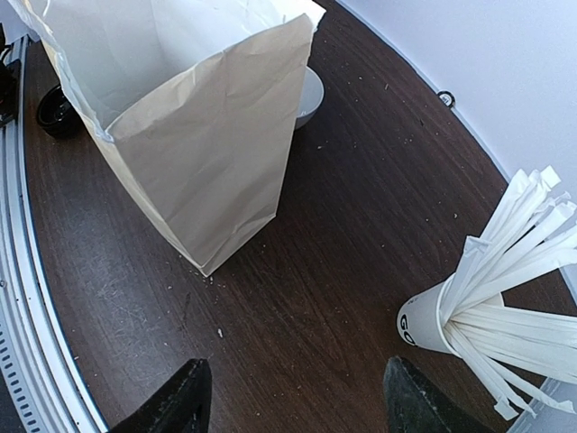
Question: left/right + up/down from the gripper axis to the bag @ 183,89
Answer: 4.3 centimetres left / 8.8 centimetres up.

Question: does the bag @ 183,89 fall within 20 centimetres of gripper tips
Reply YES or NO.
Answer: YES.

